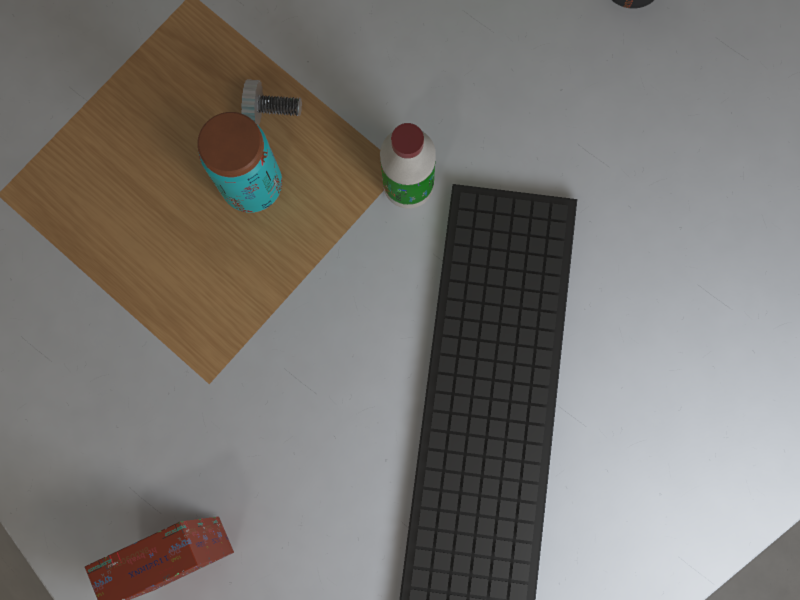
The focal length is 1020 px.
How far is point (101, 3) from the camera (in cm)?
111.3
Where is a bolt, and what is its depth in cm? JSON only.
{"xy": [266, 103], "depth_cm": 105.7}
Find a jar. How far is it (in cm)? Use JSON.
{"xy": [239, 161], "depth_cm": 93.9}
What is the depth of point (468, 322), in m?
1.025
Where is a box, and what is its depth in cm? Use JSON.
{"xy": [159, 559], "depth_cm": 83.5}
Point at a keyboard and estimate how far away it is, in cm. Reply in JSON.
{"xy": [490, 398], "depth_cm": 101.3}
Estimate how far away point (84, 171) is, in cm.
107.8
